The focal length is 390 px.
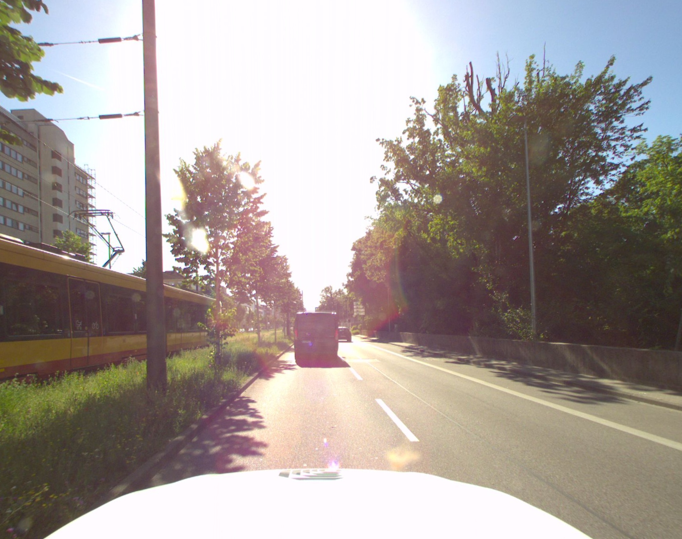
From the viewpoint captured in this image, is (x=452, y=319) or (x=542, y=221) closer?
(x=542, y=221)

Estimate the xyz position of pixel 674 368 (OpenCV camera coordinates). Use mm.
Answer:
(6727, 2031, 8330)

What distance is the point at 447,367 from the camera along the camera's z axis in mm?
13969

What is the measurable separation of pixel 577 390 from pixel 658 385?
1.48 meters

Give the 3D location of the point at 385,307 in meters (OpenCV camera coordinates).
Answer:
(5.03, 4.43, 45.60)

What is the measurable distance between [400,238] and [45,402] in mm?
21750

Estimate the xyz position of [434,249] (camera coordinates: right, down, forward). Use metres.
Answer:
(5.77, -1.13, 25.37)

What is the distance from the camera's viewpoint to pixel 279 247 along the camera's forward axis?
75.4 feet

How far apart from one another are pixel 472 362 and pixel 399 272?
1522 cm

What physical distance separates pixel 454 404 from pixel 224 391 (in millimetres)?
4643

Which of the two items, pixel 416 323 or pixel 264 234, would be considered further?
pixel 416 323

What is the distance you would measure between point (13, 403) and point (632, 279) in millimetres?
15669

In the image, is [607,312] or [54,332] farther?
[607,312]

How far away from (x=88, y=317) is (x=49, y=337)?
1758 mm

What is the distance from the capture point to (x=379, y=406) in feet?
23.2

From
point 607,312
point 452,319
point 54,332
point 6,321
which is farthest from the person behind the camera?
point 452,319

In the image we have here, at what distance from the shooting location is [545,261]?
1591 centimetres

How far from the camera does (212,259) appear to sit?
12.5 meters

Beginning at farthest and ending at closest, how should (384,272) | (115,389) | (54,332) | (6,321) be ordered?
(384,272), (54,332), (6,321), (115,389)

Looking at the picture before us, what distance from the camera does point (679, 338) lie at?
1089 cm

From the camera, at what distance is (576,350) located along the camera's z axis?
11225 mm

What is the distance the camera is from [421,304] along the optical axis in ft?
92.9

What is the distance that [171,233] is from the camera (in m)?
12.2
